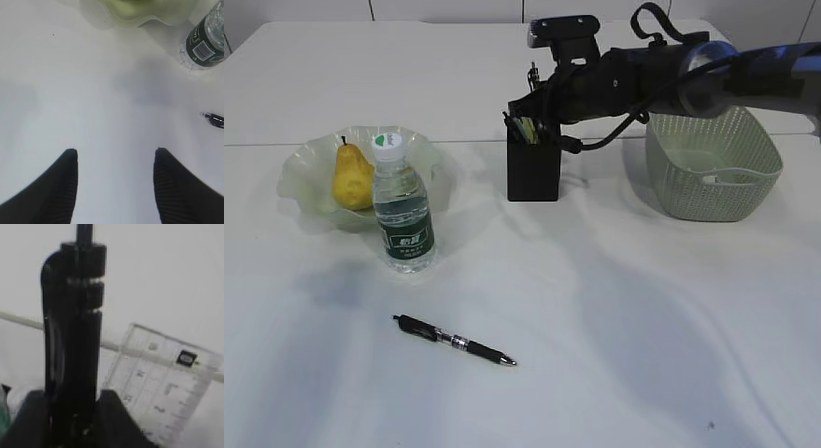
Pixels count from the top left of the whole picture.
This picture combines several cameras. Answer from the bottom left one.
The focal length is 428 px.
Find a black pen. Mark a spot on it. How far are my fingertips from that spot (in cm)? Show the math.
Where the fingertips would meet: pixel (69, 403), depth ≈ 12.1 cm
Black pen: pixel (73, 312), depth ≈ 10.8 cm
Forward = object depth - fingertip depth = 10.8 - 12.1 = -1.3 cm
Right of the fingertips ≈ 0.1 cm
Down from the fingertips ≈ -2.6 cm
Total distance = √(forward² + right² + down²) = √((-1.3)² + 0.1² + (-2.6)²) = 2.9 cm
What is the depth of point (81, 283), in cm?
10.6
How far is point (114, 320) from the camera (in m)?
0.298
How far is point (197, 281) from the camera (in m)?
0.316
